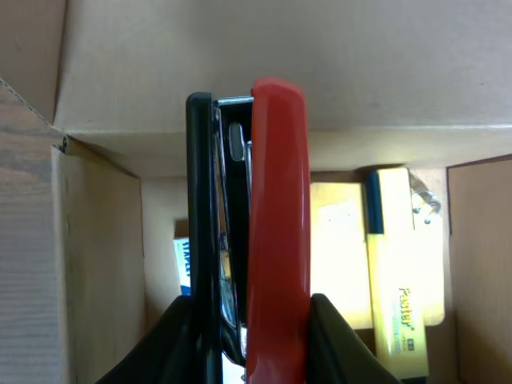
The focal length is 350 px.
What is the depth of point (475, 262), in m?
0.187
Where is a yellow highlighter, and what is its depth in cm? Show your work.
Location: (393, 246)
Endpoints: (369, 276), (415, 272)
Size in pixels = √((415 - 369)² + (276 - 272)²) = 46 px
True size ≈ 2.2 cm
Distance from the camera = focal length × true size / size in pixels = 350 × 2.2 / 46 = 16.7 cm
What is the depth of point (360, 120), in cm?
10.1
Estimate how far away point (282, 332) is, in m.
0.073
